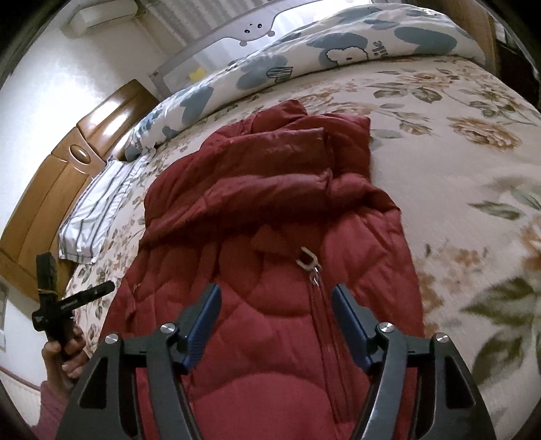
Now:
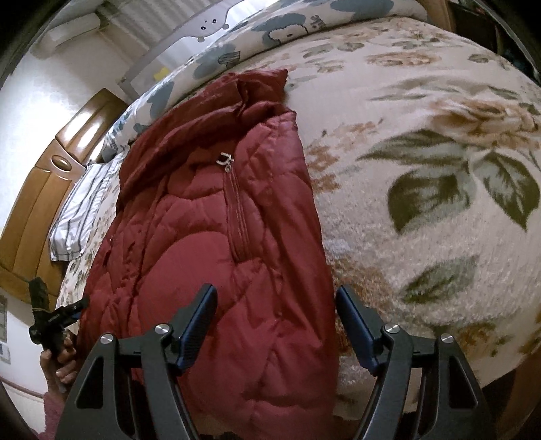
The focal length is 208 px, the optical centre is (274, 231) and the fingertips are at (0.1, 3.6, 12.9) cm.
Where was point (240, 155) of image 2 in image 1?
[334, 266]
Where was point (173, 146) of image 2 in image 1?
[230, 210]
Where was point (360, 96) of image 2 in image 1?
[459, 193]
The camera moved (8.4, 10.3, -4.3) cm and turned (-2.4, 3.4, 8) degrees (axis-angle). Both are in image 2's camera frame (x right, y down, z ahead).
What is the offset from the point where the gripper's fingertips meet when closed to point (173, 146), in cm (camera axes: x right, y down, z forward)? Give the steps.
Match in image 1: (230, 210)
Lens distortion: too large to triangulate
Depth ≈ 26.9 cm
Right of the camera ≈ -15.2 cm
Down from the camera ≈ -12.8 cm
From the fingertips = (right, down, depth) - fingertips = (-15.2, -12.8, 26.9) - (0.1, 3.6, 12.9) = (-15.3, -16.4, 14.0) cm
Would closing now pinch that exact spot? no
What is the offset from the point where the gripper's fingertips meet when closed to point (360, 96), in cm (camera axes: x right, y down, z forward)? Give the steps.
Match in image 1: (459, 193)
Lens distortion: too large to triangulate
Depth ≈ 21.8 cm
Right of the camera ≈ 11.6 cm
Down from the camera ≈ -18.1 cm
From the fingertips = (right, down, depth) - fingertips = (11.6, -18.1, 21.8) - (0.1, 3.6, 12.9) = (11.5, -21.7, 8.9) cm
Would closing now pinch that exact spot? no
